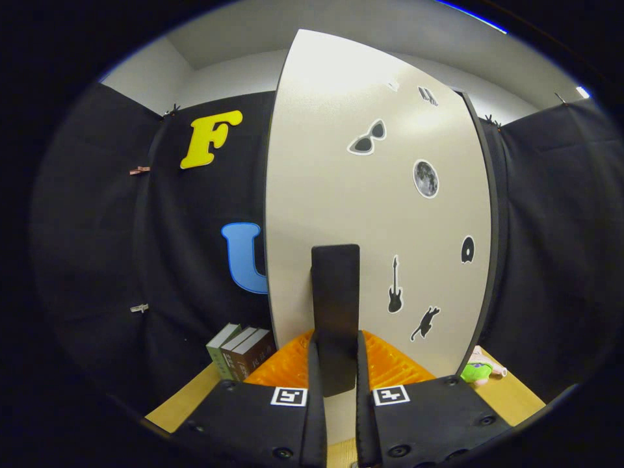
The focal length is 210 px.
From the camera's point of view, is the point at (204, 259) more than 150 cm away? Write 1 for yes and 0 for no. 0
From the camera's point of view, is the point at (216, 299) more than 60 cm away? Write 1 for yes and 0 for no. 1
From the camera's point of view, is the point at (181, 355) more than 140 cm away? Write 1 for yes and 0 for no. 0
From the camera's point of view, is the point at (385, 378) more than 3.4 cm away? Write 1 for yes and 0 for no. 1
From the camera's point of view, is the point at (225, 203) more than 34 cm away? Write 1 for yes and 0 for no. 1
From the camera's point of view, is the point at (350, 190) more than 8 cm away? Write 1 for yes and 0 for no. 1
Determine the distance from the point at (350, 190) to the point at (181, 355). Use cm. roughly 120.4 cm
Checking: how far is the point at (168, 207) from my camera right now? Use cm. 77.9 cm, roughly.
